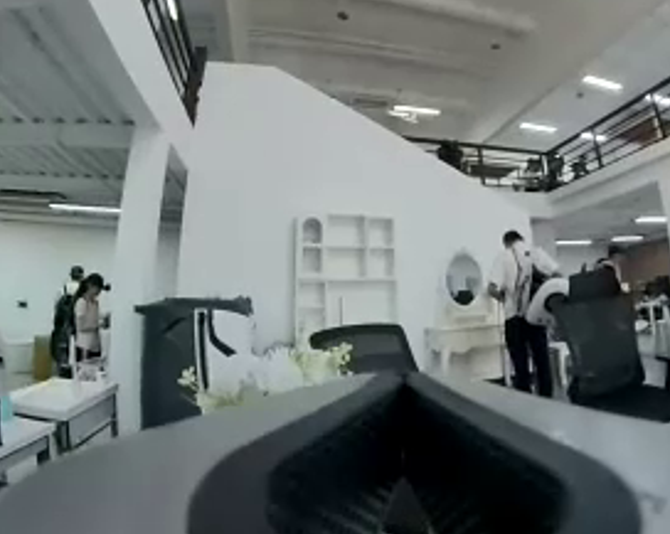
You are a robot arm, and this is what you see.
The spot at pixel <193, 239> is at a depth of 12.6 feet.
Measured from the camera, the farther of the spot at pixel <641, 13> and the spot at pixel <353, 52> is the spot at pixel <353, 52>.
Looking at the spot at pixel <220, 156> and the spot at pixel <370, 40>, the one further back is the spot at pixel <370, 40>.
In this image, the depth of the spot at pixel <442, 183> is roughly 14.4 feet.
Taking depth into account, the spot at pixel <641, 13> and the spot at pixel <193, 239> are 24.1 feet apart.
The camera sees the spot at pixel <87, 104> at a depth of 9.8 feet.
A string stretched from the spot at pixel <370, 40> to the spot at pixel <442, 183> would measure 15.8 feet.
